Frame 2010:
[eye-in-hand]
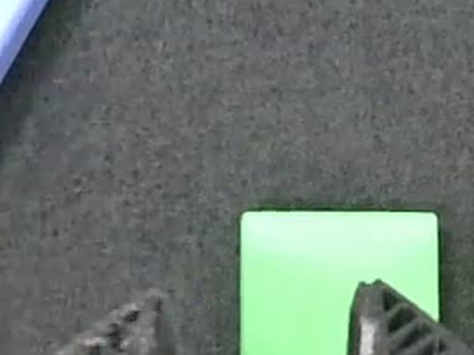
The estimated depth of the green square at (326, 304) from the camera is 14.3 cm.
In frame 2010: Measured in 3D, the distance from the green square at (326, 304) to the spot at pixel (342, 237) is 1.2 cm.
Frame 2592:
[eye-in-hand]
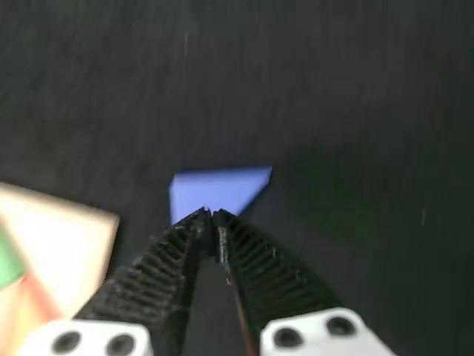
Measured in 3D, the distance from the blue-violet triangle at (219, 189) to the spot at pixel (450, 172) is 11.9 cm.
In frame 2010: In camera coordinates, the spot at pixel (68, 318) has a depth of 14.9 cm.
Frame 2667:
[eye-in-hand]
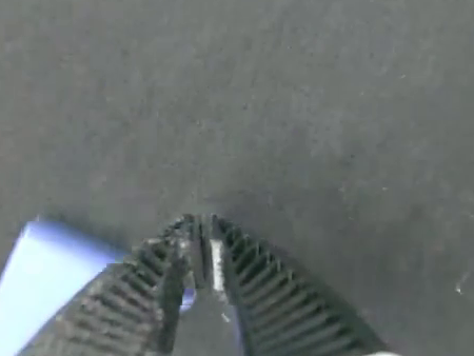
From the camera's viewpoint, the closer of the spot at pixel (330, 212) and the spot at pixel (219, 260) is the spot at pixel (219, 260).
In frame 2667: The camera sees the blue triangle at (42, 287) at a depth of 12.8 cm.
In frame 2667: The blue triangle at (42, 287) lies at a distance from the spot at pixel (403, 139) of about 10.5 cm.
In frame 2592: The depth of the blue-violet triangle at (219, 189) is 16.5 cm.
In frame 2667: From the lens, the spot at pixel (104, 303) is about 9.6 cm away.
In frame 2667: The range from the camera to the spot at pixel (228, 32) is 12.0 cm.
